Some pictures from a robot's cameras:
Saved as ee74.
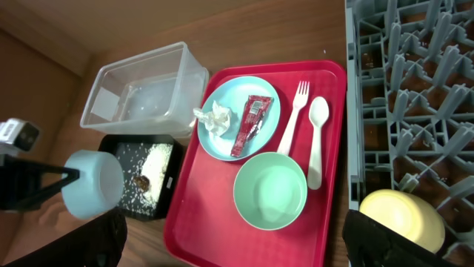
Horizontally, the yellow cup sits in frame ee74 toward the right.
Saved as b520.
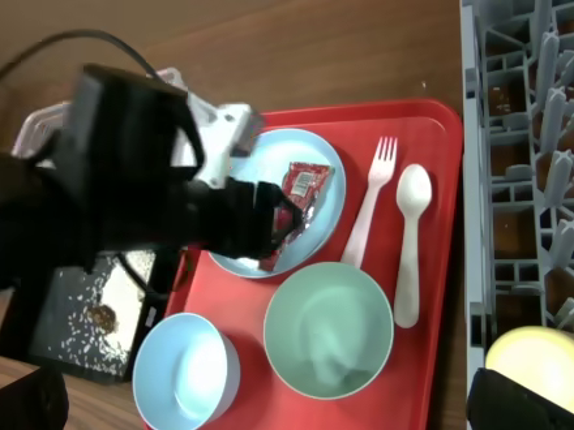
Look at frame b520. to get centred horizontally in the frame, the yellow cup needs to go left.
